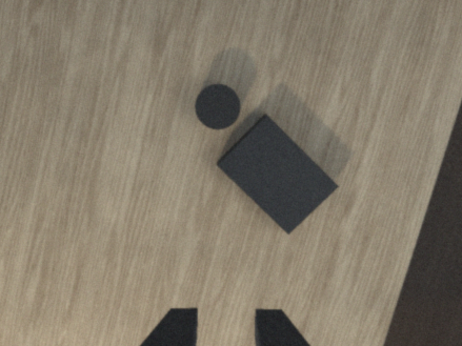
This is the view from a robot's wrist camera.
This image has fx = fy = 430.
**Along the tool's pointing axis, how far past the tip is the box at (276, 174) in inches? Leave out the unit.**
11.2

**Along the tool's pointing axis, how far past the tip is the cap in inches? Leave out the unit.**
11.0

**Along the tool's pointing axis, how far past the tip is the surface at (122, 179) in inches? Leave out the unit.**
12.0

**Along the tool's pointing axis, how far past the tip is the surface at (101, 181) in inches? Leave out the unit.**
12.0

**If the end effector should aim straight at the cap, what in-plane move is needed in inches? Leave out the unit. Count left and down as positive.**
+0.4, -2.6

